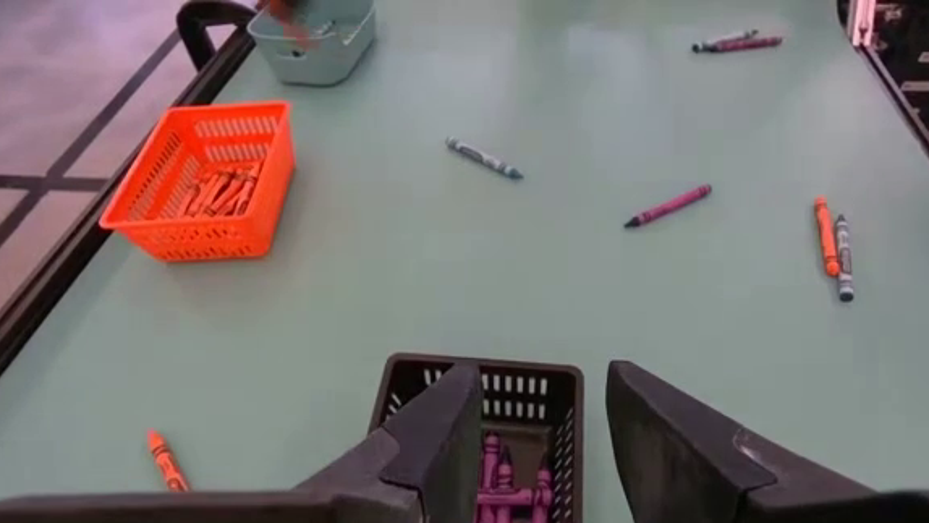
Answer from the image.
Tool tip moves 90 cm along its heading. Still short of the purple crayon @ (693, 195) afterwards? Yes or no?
No.
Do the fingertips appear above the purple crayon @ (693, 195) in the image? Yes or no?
No.
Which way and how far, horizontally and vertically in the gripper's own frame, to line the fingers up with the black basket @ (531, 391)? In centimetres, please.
Go 1.1 cm to the right and 10.5 cm down.
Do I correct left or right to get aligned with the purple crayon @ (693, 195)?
I'm going with right.
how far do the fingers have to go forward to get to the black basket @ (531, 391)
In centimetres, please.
Roughly 18.0 cm.
